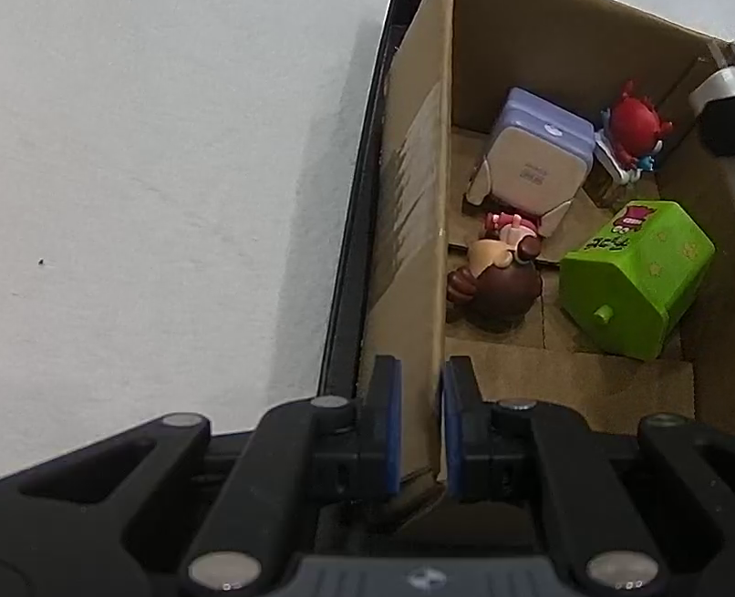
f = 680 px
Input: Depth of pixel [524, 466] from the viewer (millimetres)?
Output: 98 mm
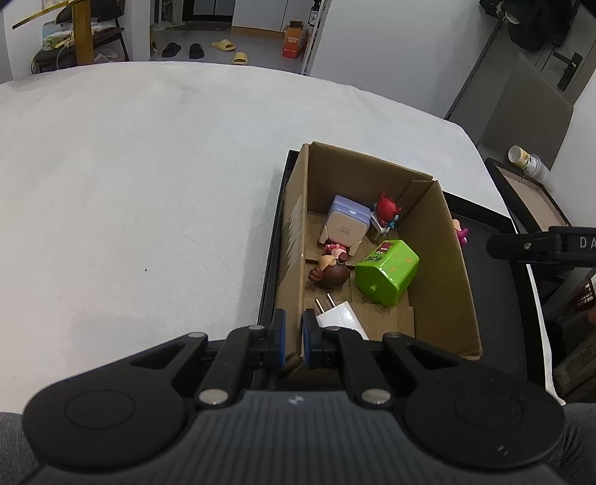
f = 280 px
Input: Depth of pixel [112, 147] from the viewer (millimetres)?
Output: 345 mm
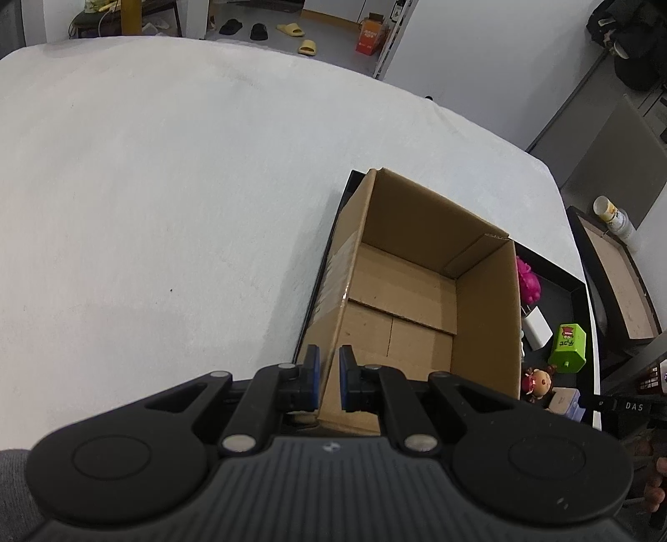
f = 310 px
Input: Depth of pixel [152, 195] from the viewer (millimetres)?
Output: 299 mm
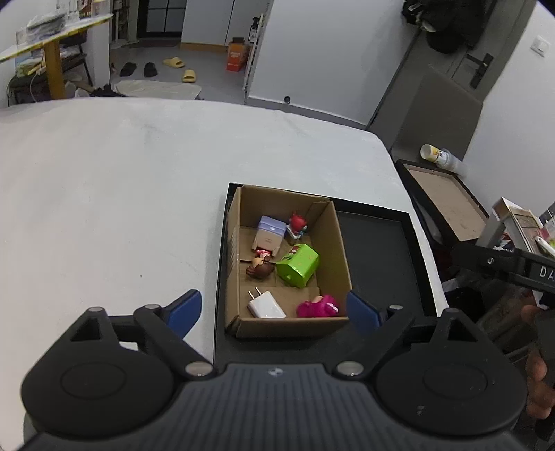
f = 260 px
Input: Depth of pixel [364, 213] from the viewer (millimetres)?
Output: 549 mm
